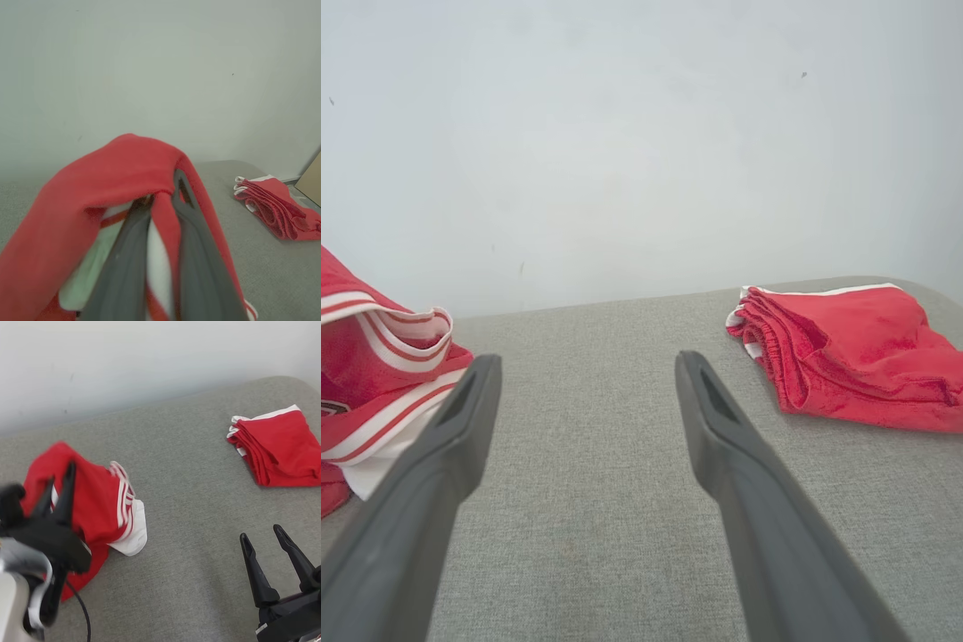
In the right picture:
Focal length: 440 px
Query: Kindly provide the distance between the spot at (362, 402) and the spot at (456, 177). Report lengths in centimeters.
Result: Around 41.0 centimeters, point to point.
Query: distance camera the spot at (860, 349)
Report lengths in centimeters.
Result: 30.2 centimeters, roughly.
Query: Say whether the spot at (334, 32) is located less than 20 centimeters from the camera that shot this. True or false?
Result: False.
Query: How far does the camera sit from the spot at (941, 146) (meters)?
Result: About 0.587 meters.
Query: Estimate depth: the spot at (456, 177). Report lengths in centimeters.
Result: Looks like 56.9 centimeters.
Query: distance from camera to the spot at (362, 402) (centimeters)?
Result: I'd estimate 24.6 centimeters.
